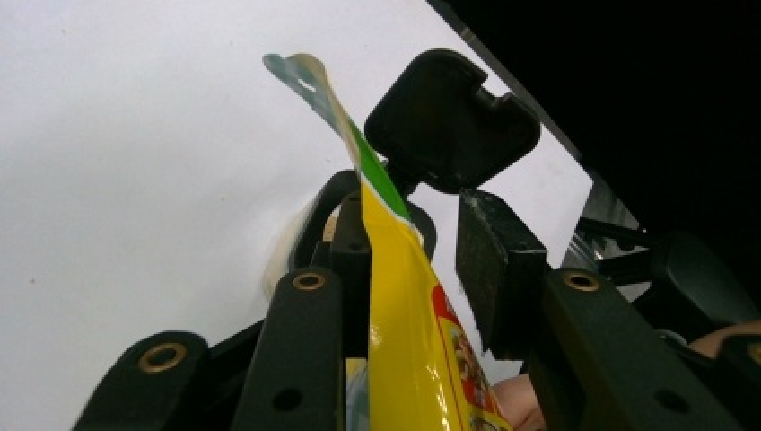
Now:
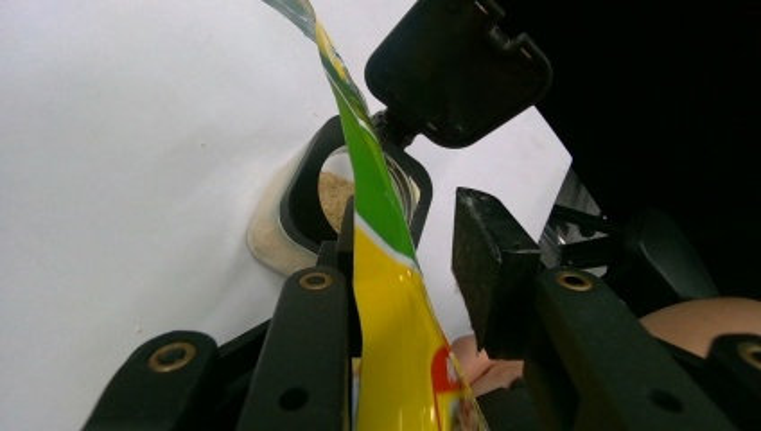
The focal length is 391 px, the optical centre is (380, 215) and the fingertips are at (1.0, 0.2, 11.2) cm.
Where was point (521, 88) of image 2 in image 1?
[513, 140]
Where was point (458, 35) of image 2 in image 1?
[447, 96]
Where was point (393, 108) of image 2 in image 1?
[394, 160]
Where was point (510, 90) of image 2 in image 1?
[503, 141]
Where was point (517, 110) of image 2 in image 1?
[515, 157]
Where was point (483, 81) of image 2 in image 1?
[476, 135]
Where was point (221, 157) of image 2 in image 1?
[240, 208]
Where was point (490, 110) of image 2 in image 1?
[488, 158]
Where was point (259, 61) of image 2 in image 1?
[273, 117]
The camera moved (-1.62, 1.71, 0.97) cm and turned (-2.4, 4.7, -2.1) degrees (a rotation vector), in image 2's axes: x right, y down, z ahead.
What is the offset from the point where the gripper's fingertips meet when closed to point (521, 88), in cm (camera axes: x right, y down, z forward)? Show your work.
Match in image 1: (513, 140)
Lens distortion: small
With the camera's turn undone = (513, 140) rotated by (2.4, -4.7, 2.1) degrees = (482, 129)
Parallax in y = 129 − 88 = 41 px
Pixels from centre = 129 − 215 = -86 px
Depth = (focal length × move down − pixels from centre × move ahead) ÷ parallax = (391 × 1.71 − (-86) × 0.97) ÷ 41 = (668.61 − (-83.42)) ÷ 41 = 752.03 ÷ 41 = 18.3 cm
Right of the camera = (x − centre x) × depth ÷ focal length = (521 − 380) × 18.3 ÷ 391 = 6.6 cm
Down from the camera = (y − centre y) × depth ÷ focal length = (88 − 215) × 18.3 ÷ 391 = -5.9 cm
From the fingertips = (right, down, depth) − fingertips = (6.6, -5.9, 18.3) − (1.0, 0.2, 11.2) = (5.6, -6.1, 7.1) cm
Between the fingers? no
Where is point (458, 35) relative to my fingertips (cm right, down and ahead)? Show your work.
Match in image 1: (447, 96)
Lens distortion: small
With the camera's turn undone = (447, 96) rotated by (2.4, -4.7, 2.1) degrees = (420, 81)
Parallax in y = 81 − 35 = 46 px
Pixels from centre = 81 − 215 = -134 px
Depth = (focal length × move down − pixels from centre × move ahead) ÷ parallax = (391 × 1.71 − (-134) × 0.97) ÷ 46 = (668.61 − (-129.98)) ÷ 46 = 798.59 ÷ 46 = 17.4 cm
Right of the camera = (x − centre x) × depth ÷ focal length = (458 − 380) × 17.4 ÷ 391 = 3.5 cm
Down from the camera = (y − centre y) × depth ÷ focal length = (35 − 215) × 17.4 ÷ 391 = -8.0 cm
From the fingertips = (right, down, depth) − fingertips = (3.5, -8.0, 17.4) − (1.0, 0.2, 11.2) = (2.5, -8.2, 6.2) cm
Between the fingers? no
